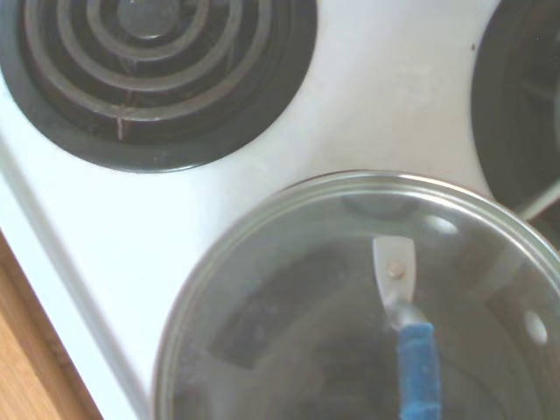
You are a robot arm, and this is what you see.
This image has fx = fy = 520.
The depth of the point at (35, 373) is 27.1 cm.
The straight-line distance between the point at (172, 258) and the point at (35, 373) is 8.9 cm.
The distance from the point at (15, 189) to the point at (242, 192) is 12.4 cm.
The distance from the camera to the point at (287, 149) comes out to 30.6 cm.
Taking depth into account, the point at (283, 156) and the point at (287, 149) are 0.5 cm apart.
